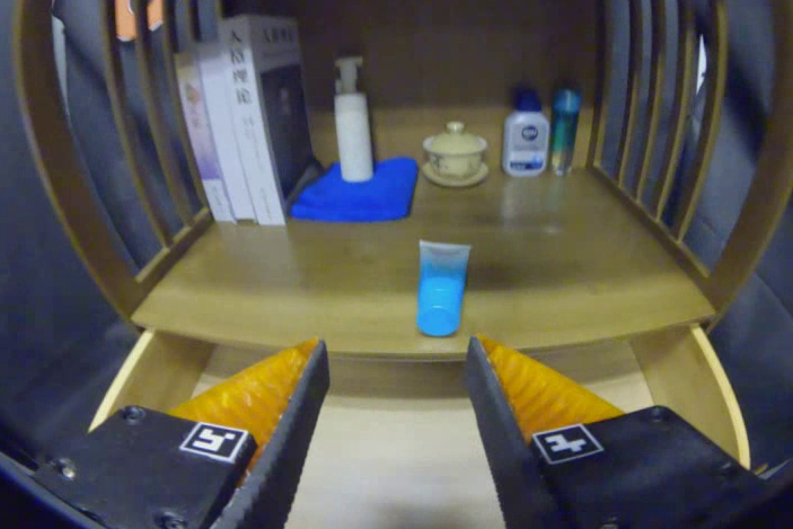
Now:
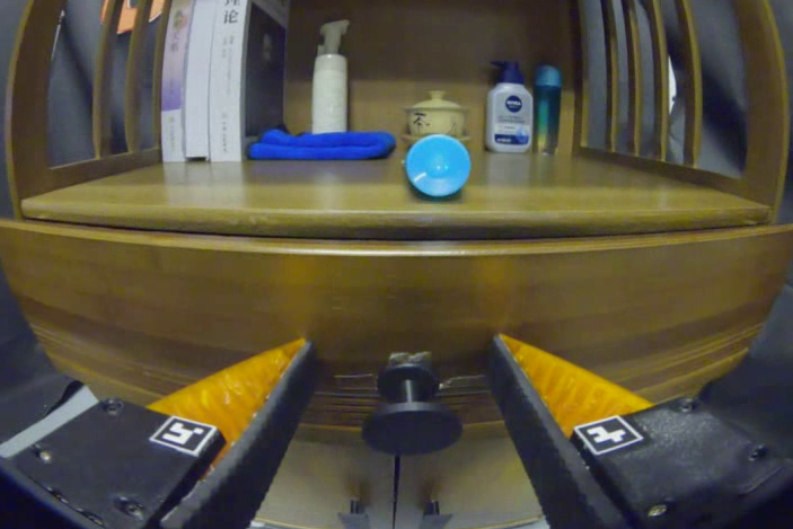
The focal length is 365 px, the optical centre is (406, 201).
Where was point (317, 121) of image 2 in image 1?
[345, 161]
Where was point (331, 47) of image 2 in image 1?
[348, 85]
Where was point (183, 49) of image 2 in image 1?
[206, 126]
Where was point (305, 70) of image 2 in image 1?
[326, 106]
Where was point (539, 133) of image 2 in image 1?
[554, 154]
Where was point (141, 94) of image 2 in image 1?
[179, 175]
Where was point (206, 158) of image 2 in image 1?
[254, 221]
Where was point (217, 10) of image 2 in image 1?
[227, 87]
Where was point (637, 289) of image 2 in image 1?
hidden
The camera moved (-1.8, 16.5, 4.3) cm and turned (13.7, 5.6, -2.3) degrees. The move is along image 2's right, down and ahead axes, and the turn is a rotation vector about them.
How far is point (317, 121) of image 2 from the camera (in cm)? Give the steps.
Match in image 1: (345, 161)
Lens distortion: too large to triangulate
Depth by eye ≈ 43.5 cm
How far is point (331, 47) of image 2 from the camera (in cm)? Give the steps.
Match in image 1: (348, 85)
Lens distortion: too large to triangulate
Depth by eye ≈ 43.2 cm
